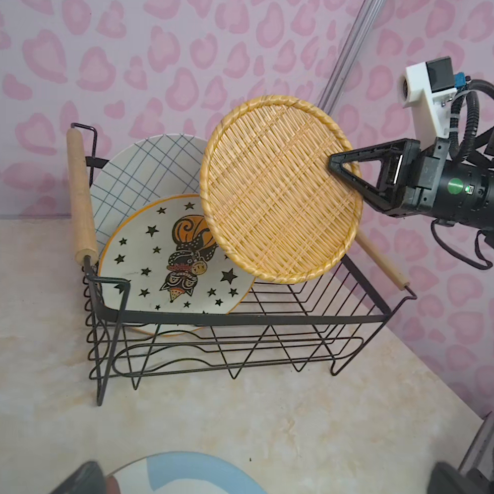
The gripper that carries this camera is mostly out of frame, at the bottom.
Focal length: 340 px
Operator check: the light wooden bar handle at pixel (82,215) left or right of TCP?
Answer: left
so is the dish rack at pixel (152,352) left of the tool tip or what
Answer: yes
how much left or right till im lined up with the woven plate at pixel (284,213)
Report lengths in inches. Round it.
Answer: right 1 in
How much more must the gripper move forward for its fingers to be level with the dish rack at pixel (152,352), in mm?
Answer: 315 mm
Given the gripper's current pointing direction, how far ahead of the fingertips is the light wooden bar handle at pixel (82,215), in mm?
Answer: 241 mm
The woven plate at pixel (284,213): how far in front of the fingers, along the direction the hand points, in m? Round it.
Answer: 0.29 m
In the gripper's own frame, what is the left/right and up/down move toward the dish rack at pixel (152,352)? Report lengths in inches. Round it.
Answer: left 6 in; down 8 in
